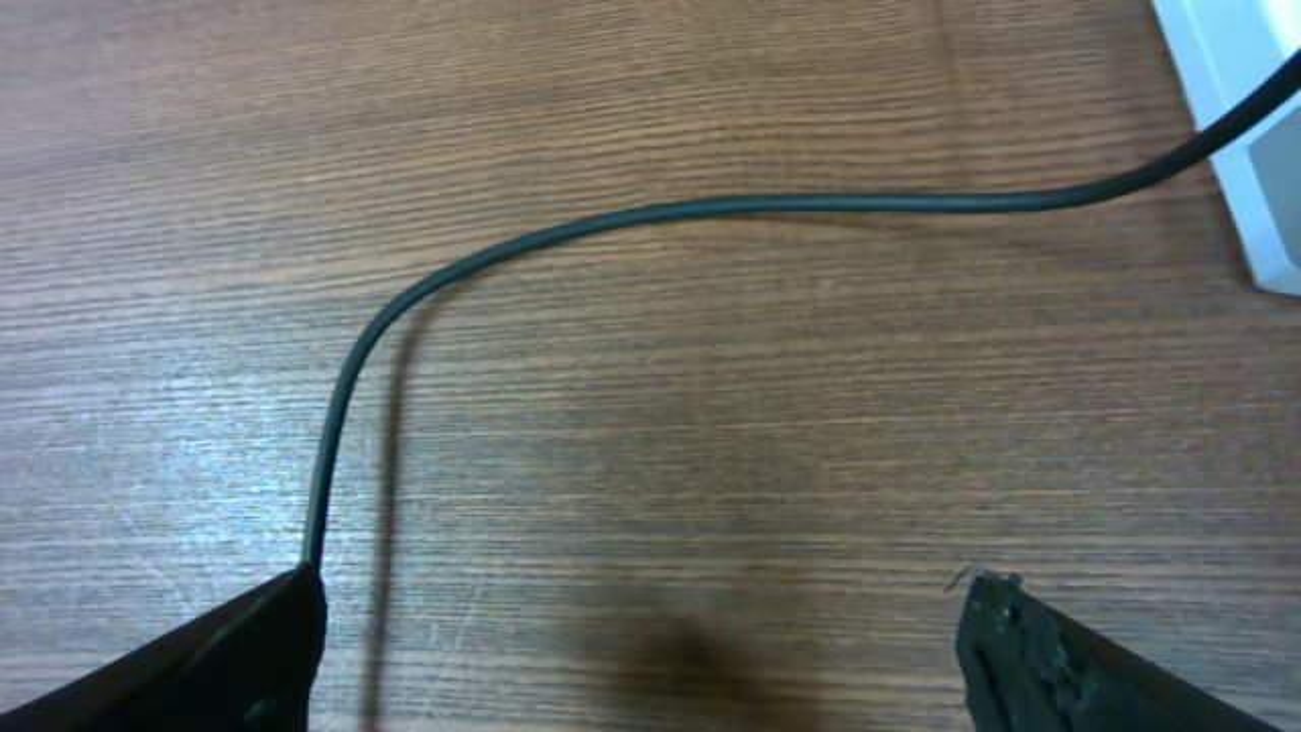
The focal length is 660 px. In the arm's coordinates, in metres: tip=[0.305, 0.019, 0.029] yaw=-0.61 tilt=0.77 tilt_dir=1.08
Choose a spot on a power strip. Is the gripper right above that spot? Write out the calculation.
Power strip: at (1234, 37)
Where the gripper would land: (667, 603)
Offset right in the image ≈ 0.120 m
Offset up in the image ≈ 0.112 m
Image right, in the arm's axes = (cos(yaw), sin(yaw)) = (cos(-0.61), sin(-0.61)) = (0.820, -0.573)
Image up, in the arm's axes = (-sin(yaw), cos(yaw)) = (0.573, 0.820)
Move = offset right × image right + offset up × image up = 0.120 × (0.820, -0.573) + 0.112 × (0.573, 0.820) = (0.163, 0.023) m
Goal = tip + move = (0.305, 0.019) + (0.163, 0.023) = (0.468, 0.042) m
Length of the move = √(0.163² + 0.023²) = 0.165 m
Lined up (within 0.02 m)? 0.165 ≥ 0.02, so no
